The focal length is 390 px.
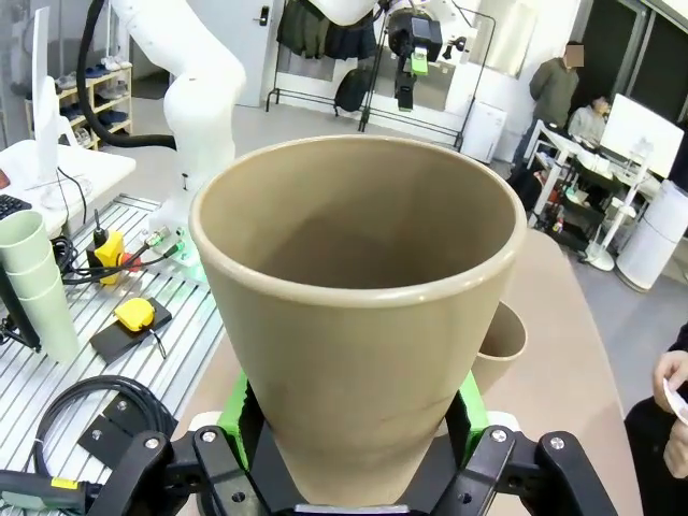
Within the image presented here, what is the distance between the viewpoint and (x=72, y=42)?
7.200 ft

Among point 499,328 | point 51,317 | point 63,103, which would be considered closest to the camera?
point 499,328

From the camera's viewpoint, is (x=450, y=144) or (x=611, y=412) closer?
(x=611, y=412)

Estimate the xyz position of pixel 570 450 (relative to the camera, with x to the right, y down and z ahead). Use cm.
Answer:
(5.9, 4.7, 8.2)

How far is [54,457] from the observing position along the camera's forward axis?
0.39 metres

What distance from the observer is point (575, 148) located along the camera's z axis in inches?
96.58

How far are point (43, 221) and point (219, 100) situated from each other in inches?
12.69

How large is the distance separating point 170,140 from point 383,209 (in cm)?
67.2

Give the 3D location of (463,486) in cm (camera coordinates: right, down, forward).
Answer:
(2.7, 5.0, 7.7)

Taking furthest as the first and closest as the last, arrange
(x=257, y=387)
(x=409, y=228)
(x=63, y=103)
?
(x=63, y=103)
(x=409, y=228)
(x=257, y=387)

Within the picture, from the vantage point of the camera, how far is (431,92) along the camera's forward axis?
3.64 meters

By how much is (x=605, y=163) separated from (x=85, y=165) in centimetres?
297.4

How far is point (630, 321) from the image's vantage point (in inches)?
82.58

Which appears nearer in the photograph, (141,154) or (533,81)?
(141,154)

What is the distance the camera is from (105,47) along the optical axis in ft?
8.28

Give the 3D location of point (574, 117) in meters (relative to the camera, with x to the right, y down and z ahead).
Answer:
(2.285, -1.524, 3.203)

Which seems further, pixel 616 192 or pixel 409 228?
pixel 616 192

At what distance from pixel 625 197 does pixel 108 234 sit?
3.23 metres

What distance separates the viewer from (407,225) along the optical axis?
127 millimetres

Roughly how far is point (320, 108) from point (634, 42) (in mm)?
3635

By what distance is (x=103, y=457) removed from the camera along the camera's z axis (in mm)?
413

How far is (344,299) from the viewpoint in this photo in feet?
0.21

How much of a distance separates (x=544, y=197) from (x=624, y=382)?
5.009 ft
